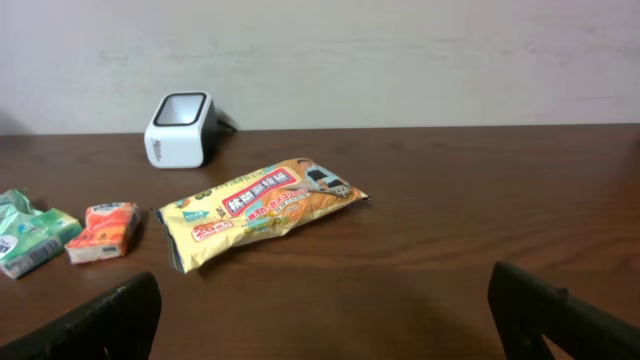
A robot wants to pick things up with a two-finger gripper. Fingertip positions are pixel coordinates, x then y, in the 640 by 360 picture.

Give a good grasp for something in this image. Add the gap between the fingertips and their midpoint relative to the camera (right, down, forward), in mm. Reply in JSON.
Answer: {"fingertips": [[70, 265], [144, 215]], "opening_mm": 90, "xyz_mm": [-232, 67, 362]}

